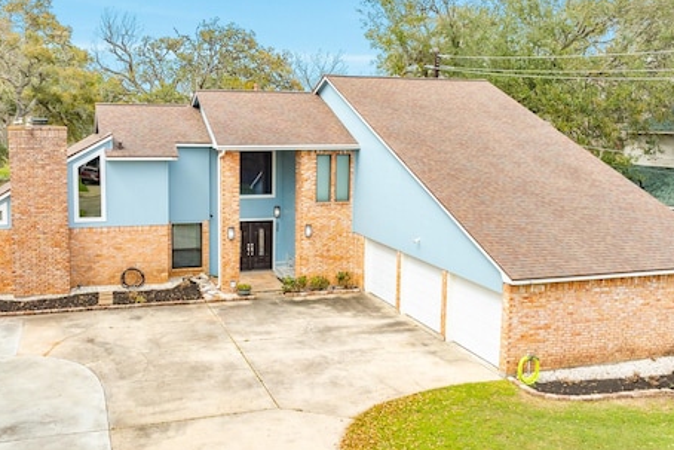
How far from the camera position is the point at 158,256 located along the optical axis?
1901 cm

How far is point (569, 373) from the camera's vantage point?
13.5 m

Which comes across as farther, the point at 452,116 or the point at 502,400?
the point at 452,116

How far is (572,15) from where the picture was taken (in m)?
28.6

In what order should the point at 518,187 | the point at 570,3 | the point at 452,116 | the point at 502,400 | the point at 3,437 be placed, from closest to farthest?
1. the point at 3,437
2. the point at 502,400
3. the point at 518,187
4. the point at 452,116
5. the point at 570,3

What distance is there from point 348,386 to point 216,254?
8857mm

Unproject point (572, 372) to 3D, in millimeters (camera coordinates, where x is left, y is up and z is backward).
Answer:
(-4791, -2995, -13626)

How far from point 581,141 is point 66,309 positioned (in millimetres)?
21210

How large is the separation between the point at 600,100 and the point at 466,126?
10.2 metres

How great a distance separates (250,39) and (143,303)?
34.5m

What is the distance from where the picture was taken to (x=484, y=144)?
60.7 ft

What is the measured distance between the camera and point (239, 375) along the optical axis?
12.9 m

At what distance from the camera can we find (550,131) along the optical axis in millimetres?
20329

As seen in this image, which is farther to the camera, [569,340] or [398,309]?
[398,309]

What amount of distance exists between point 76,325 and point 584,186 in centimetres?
1334

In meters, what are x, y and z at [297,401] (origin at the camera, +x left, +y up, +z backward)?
(0.72, -3.19, -11.77)

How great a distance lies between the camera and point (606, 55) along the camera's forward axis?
2672cm

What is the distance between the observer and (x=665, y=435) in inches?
431

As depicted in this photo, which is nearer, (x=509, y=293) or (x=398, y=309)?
(x=509, y=293)

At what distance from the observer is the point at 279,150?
19992 mm

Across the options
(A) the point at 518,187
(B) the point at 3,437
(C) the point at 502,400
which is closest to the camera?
(B) the point at 3,437

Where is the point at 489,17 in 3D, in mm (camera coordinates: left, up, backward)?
(-6885, 9448, -29529)

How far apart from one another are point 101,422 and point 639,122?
80.3 ft
